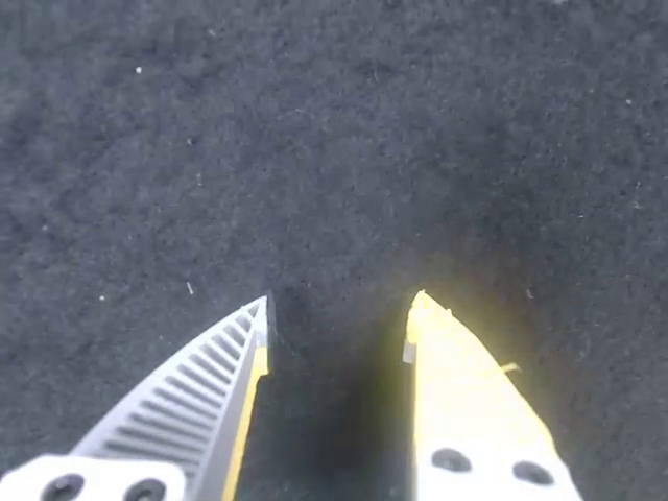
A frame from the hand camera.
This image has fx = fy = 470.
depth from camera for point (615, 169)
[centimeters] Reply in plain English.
The distance between the lens and point (615, 169) is 13 cm.
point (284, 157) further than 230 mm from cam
nope
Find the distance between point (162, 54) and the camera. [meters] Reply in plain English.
The range from the camera to point (162, 54) is 0.11 m.
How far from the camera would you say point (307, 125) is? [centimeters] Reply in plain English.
Seen from the camera, point (307, 125) lies at a depth of 12 cm.
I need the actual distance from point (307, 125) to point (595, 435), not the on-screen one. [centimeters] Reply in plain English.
Point (307, 125) and point (595, 435) are 13 cm apart.
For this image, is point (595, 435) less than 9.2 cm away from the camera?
nope
